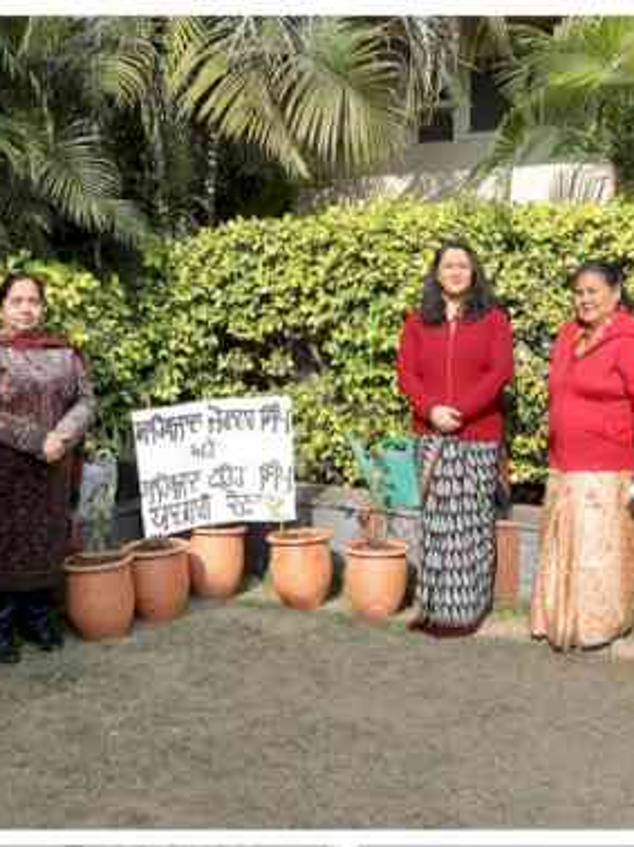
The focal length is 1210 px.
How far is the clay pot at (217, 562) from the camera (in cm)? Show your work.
Endpoints: (217, 526), (217, 598)
Real span ≈ 36.4 cm
Apparent span = 598 - 526 = 72 px
Distance from the camera = focal length × real span / apparent span = 1210 × 36.4 / 72 = 611.7 cm
